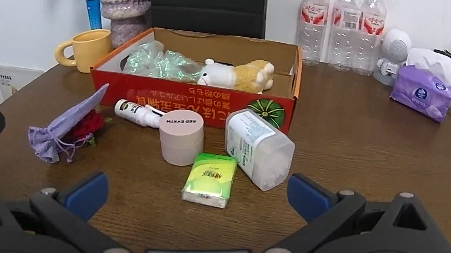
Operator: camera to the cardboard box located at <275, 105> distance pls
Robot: The camera is 14.1 inches from the cardboard box located at <275, 105>.
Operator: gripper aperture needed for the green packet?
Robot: About 1.9 inches across.
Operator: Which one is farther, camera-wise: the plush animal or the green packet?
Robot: Looks like the plush animal.
